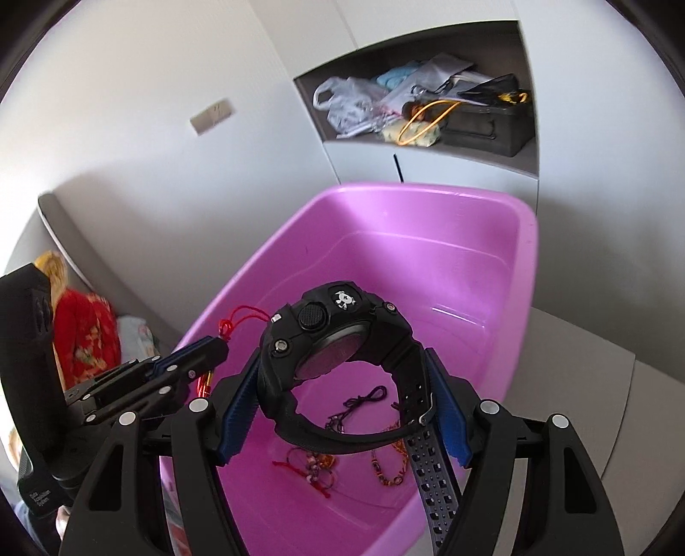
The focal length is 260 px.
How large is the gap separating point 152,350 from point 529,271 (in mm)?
1063

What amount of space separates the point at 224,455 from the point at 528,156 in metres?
0.801

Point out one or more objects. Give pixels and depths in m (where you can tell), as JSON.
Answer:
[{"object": "pink plastic tub", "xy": [527, 240], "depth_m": 0.155}, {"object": "red cord", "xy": [236, 321]}]

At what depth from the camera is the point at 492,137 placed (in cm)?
51.6

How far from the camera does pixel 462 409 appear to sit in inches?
2.88

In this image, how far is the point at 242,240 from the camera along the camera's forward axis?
1179mm

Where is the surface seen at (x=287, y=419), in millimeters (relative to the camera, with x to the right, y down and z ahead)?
(-19, 43, 80)

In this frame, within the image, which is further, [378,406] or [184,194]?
[184,194]

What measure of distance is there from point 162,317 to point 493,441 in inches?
55.90

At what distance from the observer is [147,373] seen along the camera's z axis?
13.7cm

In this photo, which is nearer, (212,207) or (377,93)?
(377,93)

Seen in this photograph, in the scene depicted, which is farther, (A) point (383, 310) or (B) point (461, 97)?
(B) point (461, 97)

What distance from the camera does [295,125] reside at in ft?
3.377

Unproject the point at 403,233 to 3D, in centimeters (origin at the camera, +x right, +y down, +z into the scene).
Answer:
(7.1, -6.9, 30.2)

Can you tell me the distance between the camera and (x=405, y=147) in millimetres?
755

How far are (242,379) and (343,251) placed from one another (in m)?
0.272

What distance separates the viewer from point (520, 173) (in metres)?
0.477

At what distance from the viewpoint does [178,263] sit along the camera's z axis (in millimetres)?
1048
